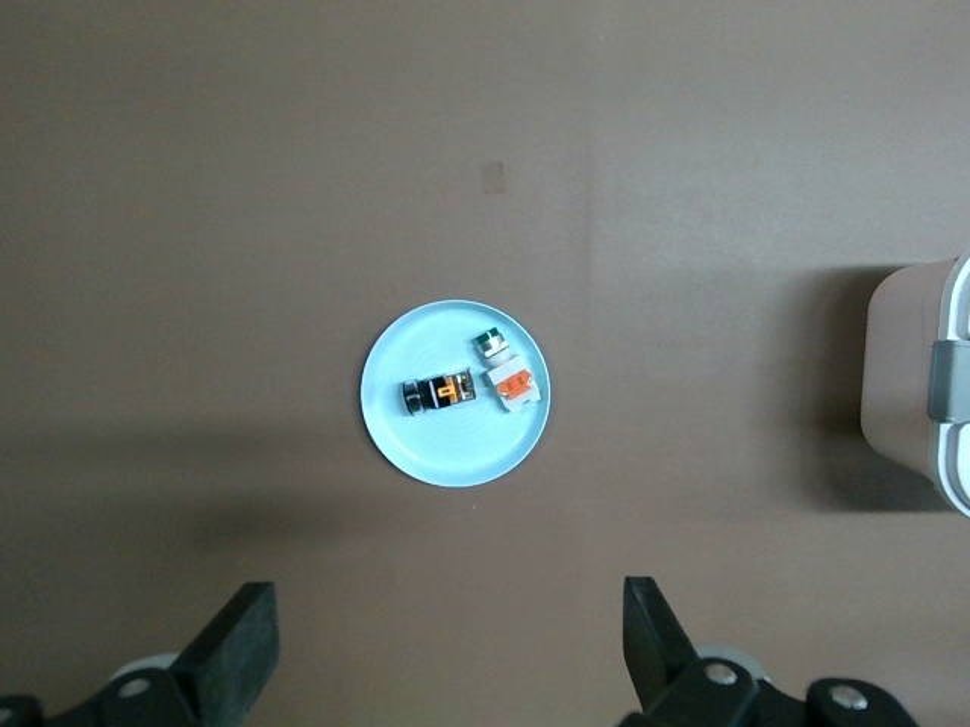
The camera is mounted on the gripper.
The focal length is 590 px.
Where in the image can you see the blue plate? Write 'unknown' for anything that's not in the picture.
(440,455)
